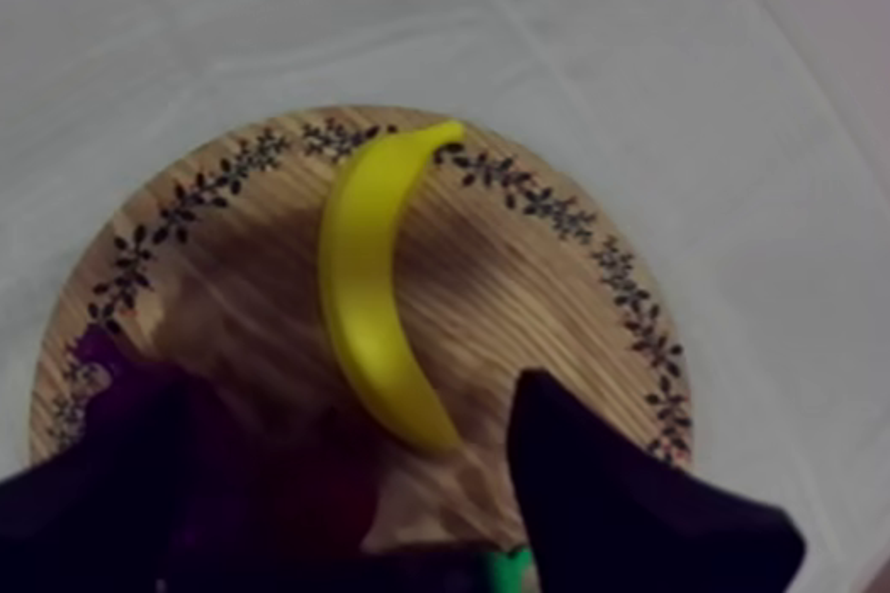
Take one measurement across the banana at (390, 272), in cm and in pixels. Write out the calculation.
Physical span ≈ 12.6 cm
Edge pixels: (388, 428), (392, 134)
Span in the image = √((392 - 388)² + (428 - 134)²) = 294 px
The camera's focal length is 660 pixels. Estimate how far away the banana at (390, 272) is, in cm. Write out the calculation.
Distance = focal length · physical span / span in the image = 660 · 12.6 / 294 = 28.3 cm
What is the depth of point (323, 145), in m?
0.305
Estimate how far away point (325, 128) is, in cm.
30.7
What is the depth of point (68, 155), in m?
0.293
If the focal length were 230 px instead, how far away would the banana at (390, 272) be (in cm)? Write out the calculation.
Distance = focal length · physical span / span in the image = 230 · 12.6 / 294 = 9.9 cm
